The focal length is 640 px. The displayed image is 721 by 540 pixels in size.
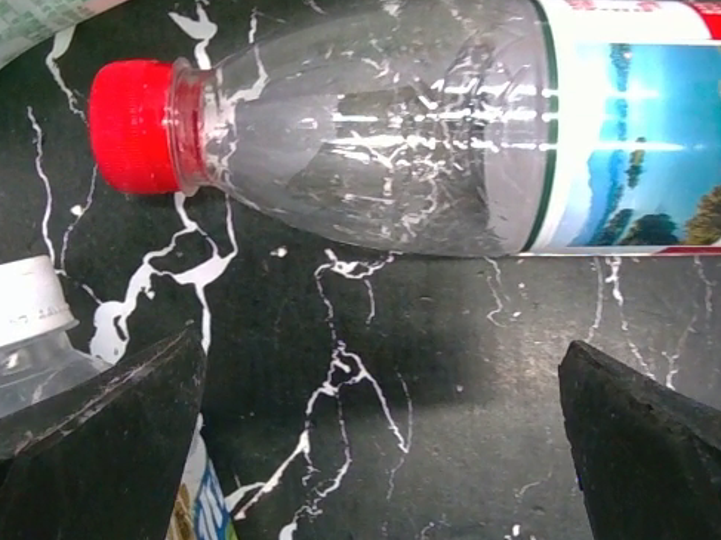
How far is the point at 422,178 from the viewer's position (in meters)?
0.138

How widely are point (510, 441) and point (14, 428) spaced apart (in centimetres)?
15.2

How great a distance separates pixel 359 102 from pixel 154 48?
0.083m

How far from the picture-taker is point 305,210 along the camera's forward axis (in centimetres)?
14.7

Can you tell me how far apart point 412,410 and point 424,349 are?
20 mm

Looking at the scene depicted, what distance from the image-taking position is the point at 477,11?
0.442 ft

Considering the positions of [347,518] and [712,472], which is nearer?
[712,472]

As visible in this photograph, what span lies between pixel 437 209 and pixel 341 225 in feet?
0.075

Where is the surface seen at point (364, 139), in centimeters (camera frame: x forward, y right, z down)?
(13.7, 0.1, -2.8)

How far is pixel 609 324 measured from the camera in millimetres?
201

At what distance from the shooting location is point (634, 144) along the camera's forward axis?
13.2 centimetres

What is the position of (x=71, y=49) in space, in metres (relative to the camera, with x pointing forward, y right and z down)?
(0.188, -0.083, -0.064)

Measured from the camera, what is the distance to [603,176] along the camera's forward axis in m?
0.134

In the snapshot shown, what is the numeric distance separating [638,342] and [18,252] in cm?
19.4

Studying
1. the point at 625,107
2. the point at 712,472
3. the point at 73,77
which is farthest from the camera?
the point at 73,77

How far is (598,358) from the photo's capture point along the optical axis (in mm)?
126

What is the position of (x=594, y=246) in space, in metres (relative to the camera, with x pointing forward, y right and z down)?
(0.151, 0.056, -0.006)

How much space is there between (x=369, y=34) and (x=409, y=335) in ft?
0.312

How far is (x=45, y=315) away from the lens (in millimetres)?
157

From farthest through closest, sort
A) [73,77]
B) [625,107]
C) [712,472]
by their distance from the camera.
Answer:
1. [73,77]
2. [625,107]
3. [712,472]

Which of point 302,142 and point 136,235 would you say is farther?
point 136,235

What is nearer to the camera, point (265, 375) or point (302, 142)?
point (302, 142)

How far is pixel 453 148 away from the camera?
0.444 ft
